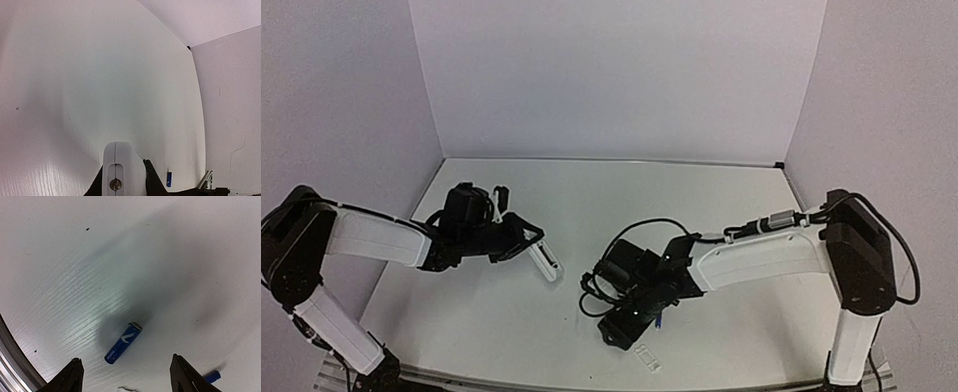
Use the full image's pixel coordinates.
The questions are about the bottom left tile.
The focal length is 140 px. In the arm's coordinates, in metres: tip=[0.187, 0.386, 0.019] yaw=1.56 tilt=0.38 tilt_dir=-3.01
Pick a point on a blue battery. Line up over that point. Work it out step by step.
Blue battery: pixel (123, 343)
Going straight down, the gripper lands at: (128, 351)
Offset right in the picture ≈ -0.003 m
Offset up in the picture ≈ 0.011 m
Picture right, in the arm's axes = (cos(yaw), sin(yaw)) = (cos(1.56), sin(1.56)) = (0.011, 1.000)
Picture up, in the arm's axes = (-sin(yaw), cos(yaw)) = (-1.000, 0.011)
Move = offset right · picture right + offset up · picture up = -0.003 · (0.011, 1.000) + 0.011 · (-1.000, 0.011) = (-0.011, -0.003) m
Goal = tip + move = (0.187, 0.386) + (-0.011, -0.003) = (0.176, 0.383) m
Distance to move = √((-0.011)² + (-0.003)²) = 0.011 m
Lined up to begin with (within 0.02 m)? 0.011 < 0.02, so yes
